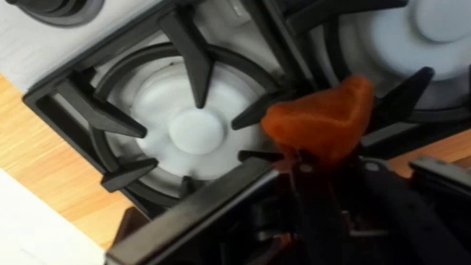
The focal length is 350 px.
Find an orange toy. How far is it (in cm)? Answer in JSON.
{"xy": [325, 121], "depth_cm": 13.0}
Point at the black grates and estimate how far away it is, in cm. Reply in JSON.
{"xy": [188, 58], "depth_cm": 15.9}
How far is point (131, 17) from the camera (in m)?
0.164
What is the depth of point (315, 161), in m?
0.137
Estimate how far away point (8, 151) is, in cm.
23.4
